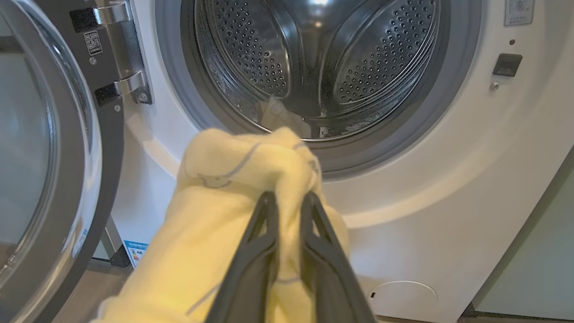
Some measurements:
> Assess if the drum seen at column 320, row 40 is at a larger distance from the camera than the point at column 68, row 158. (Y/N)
Y
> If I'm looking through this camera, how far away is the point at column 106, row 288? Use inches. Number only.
25.0
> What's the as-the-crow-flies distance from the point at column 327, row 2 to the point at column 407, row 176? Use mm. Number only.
228
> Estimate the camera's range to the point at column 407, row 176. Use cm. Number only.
39.3
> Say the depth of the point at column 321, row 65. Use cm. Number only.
37.7
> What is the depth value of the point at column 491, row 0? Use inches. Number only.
10.6
